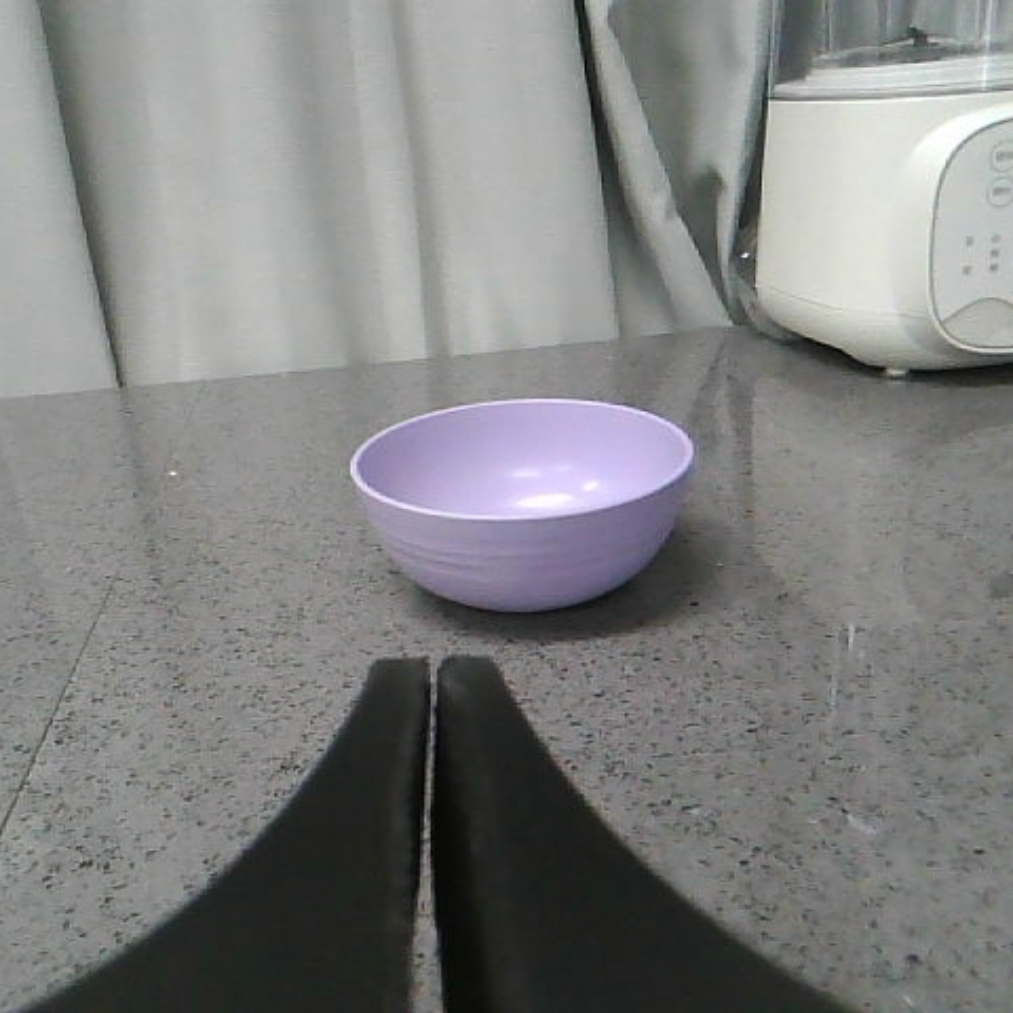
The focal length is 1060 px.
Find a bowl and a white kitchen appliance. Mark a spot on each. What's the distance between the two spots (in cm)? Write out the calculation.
Bowl: at (486, 522), depth ≈ 36.0 cm
White kitchen appliance: at (935, 174), depth ≈ 58.4 cm
Gap across the image ≈ 31.3 cm
Depth gap = 58.4 − 36.0 = 22.4 cm
Straight-line distance = √(gap across the image² + depth gap²) = √(31.3² + 22.4²) = 38.5 cm
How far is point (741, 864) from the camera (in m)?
0.283
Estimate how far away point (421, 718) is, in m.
0.101
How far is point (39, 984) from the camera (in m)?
0.263
